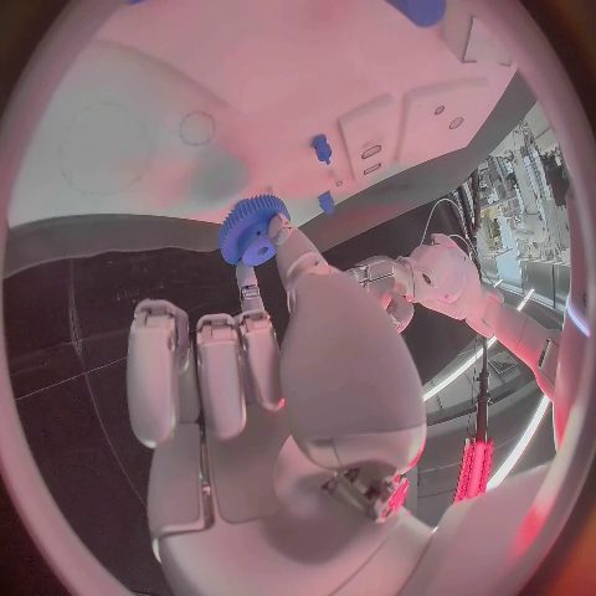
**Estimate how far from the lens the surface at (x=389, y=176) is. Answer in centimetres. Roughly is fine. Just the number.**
23

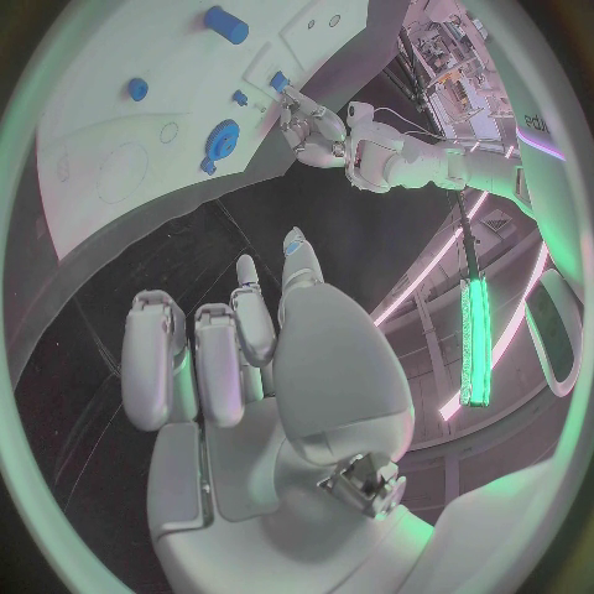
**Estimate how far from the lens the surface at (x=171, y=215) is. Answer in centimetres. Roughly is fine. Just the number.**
25

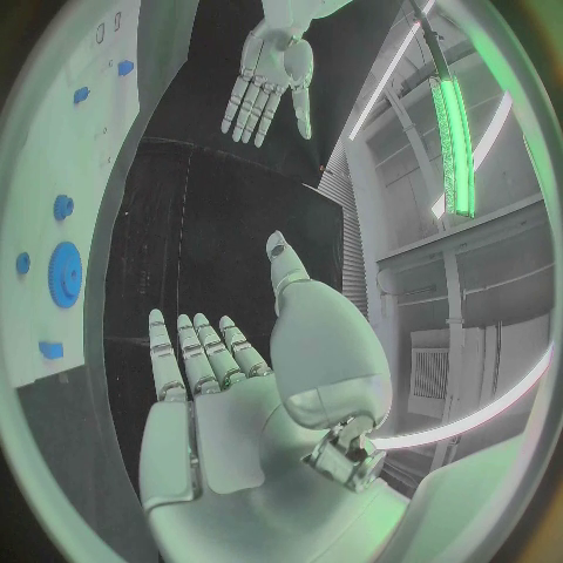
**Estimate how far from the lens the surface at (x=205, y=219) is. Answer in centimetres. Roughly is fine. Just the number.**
70

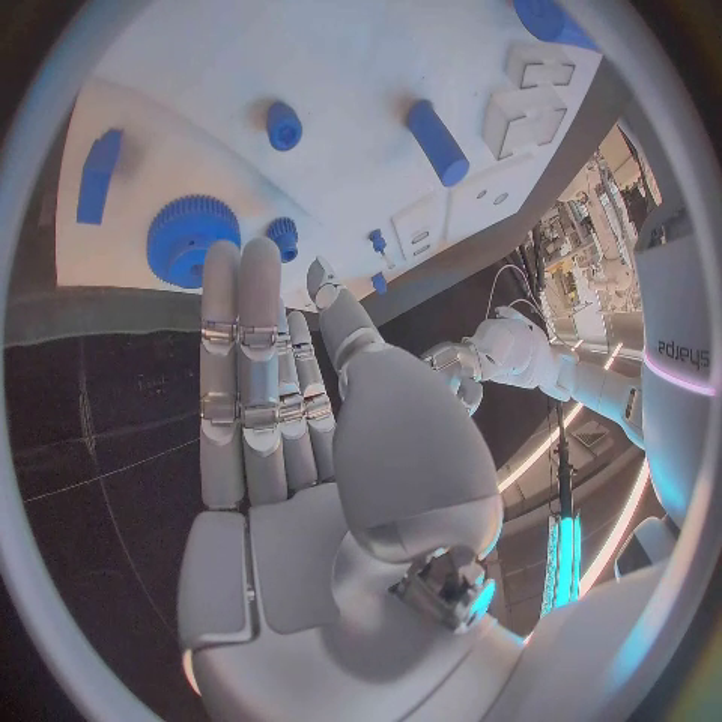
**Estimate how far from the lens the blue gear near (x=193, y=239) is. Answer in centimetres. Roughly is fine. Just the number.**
8

